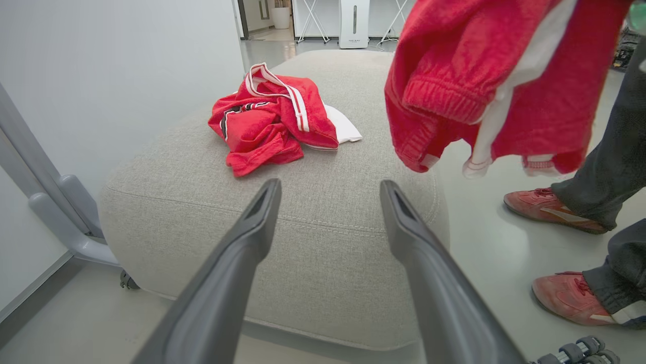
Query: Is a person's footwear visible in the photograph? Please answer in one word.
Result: Yes
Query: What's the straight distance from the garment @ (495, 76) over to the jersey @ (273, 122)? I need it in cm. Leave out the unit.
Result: 29.3
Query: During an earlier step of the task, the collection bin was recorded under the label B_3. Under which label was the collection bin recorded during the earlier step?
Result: The collection bin was recorded under the label B_3.
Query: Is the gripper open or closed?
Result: The gripper is open.
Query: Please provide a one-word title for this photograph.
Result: Laundry
